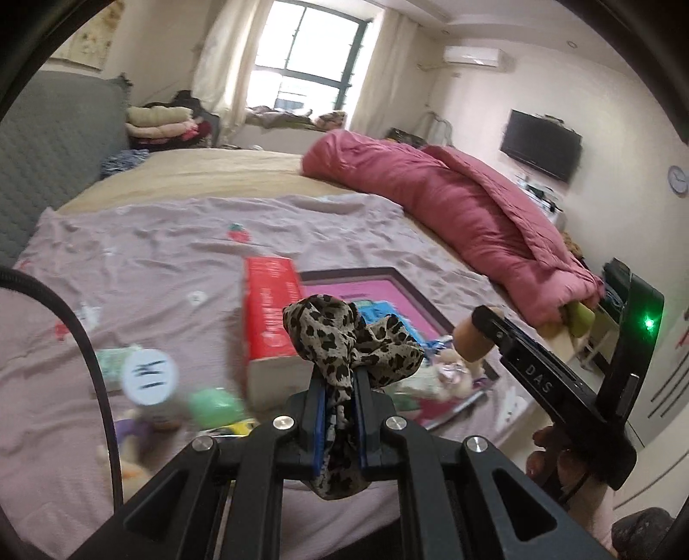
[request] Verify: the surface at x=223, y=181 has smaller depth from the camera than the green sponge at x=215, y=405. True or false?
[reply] False.
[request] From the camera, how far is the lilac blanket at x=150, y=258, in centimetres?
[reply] Close to 40.9 centimetres.
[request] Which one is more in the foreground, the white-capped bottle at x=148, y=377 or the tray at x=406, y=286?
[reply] It's the white-capped bottle.
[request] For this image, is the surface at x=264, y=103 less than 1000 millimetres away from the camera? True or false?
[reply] False.
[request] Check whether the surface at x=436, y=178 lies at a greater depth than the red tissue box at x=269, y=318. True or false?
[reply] True.
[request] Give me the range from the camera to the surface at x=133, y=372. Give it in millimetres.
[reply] Around 153 millimetres.
